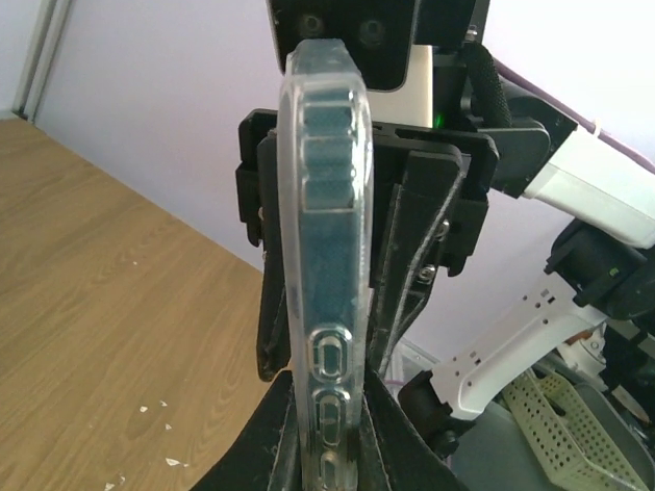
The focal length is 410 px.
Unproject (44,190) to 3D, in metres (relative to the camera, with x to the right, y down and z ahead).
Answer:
(-0.399, -0.077, 0.570)

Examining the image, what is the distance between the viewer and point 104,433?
37.7 cm

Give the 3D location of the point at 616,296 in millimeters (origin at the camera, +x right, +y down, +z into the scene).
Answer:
(268, 48, 375)

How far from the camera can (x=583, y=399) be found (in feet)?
3.183

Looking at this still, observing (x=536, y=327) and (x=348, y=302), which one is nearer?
(x=348, y=302)

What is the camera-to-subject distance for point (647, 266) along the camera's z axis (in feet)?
1.184

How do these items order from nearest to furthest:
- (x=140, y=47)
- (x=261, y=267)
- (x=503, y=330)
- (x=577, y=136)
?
(x=577, y=136) → (x=503, y=330) → (x=140, y=47) → (x=261, y=267)

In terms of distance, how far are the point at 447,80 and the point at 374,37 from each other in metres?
0.111

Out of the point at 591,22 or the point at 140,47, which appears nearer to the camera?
the point at 591,22

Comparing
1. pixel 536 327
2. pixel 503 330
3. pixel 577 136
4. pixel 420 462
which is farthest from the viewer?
pixel 503 330

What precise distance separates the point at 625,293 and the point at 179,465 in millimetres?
452

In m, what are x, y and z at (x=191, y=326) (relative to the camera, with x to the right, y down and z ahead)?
(-0.181, 0.107, 0.541)

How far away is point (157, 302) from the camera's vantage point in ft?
1.766

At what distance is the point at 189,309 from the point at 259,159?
470 mm

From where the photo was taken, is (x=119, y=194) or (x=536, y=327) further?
(x=119, y=194)

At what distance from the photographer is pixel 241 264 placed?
28.22 inches

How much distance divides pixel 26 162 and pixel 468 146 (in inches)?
26.16

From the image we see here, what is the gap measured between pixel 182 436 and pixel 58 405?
4.74 inches

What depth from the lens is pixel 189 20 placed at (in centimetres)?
63.3

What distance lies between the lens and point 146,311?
0.516 m

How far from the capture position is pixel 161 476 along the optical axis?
0.377 meters

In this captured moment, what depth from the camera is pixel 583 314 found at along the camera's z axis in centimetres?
39.9

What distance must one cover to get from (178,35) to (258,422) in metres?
0.716
